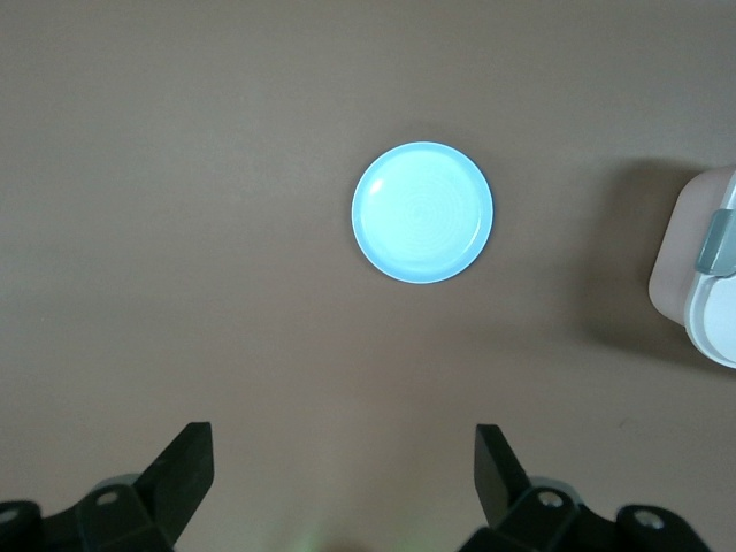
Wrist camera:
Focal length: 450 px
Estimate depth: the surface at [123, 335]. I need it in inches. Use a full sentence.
Measured from the camera, the surface at [123, 335] is 26.6 inches away.
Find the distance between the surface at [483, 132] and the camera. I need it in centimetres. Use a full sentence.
In this image, the depth of the surface at [483, 132] is roughly 58.3 centimetres.
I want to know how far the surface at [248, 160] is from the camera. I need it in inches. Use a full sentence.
The camera is separated from the surface at [248, 160] by 24.2 inches.
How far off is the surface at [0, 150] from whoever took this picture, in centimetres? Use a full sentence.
The estimated depth of the surface at [0, 150] from the camera is 64.5 centimetres.
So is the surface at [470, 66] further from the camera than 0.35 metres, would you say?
Yes.
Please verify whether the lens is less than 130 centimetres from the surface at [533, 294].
Yes.
